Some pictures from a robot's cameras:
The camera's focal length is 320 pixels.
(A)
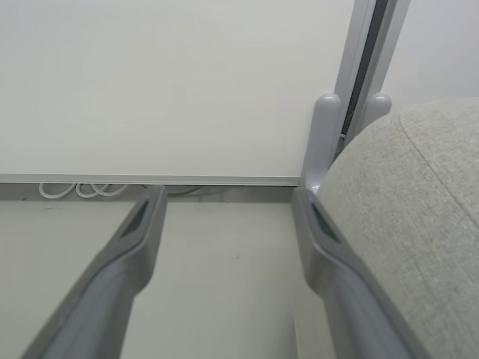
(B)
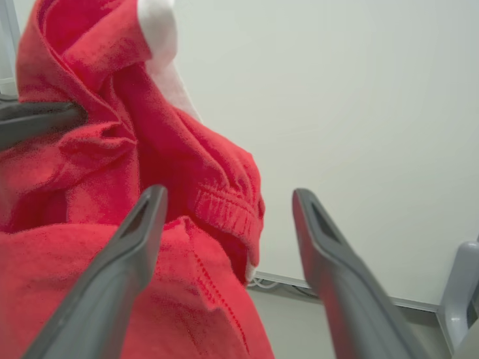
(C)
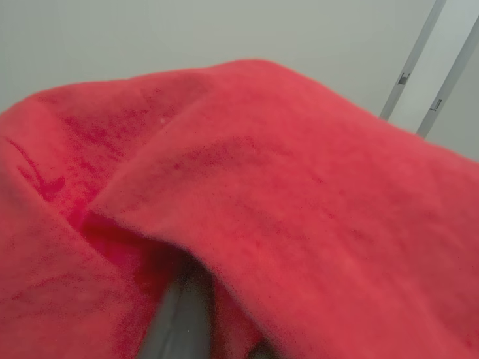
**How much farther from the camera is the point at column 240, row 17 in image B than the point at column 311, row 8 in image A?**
12.2 centimeters

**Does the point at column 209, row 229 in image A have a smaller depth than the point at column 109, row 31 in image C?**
No

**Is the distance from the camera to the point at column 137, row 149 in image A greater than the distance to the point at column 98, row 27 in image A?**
Yes

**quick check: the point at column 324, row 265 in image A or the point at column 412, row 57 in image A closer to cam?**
The point at column 324, row 265 in image A

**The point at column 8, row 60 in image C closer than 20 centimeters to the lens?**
No

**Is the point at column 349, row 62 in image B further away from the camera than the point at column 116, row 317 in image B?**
Yes

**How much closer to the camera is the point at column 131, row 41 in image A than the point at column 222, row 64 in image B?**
15.2 centimeters

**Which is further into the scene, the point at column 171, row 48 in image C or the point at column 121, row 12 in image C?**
The point at column 171, row 48 in image C

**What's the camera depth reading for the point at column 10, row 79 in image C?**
42.6 centimeters

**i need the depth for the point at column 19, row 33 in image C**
40.4 centimeters

